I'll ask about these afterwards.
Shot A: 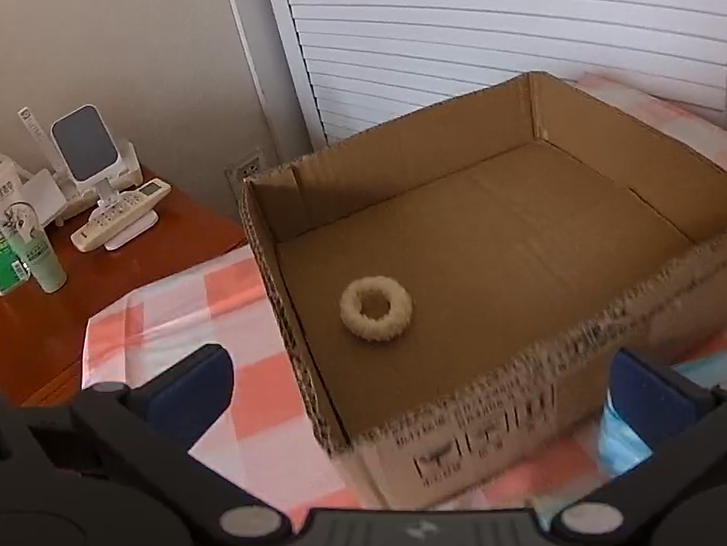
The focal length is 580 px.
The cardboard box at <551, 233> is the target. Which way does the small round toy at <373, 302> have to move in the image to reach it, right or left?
right
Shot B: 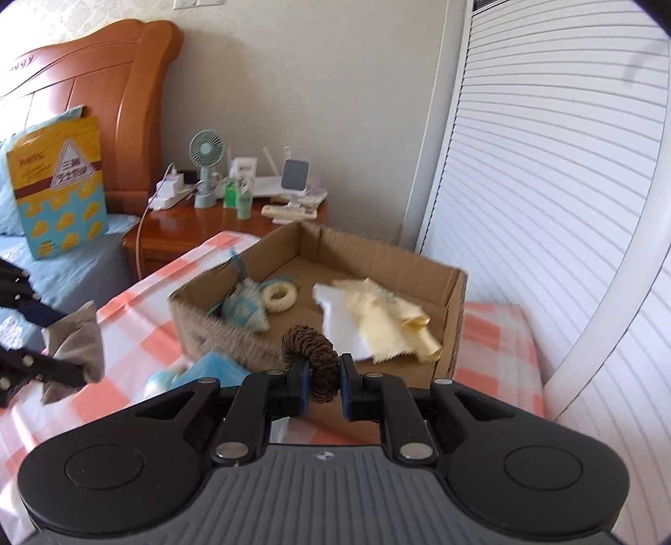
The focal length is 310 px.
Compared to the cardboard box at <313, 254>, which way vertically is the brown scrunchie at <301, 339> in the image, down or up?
down
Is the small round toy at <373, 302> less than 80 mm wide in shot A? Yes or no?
yes
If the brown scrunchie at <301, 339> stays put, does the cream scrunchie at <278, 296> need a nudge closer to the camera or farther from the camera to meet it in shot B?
closer
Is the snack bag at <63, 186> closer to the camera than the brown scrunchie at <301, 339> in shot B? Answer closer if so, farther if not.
farther
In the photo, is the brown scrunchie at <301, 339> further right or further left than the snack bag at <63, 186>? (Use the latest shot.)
right
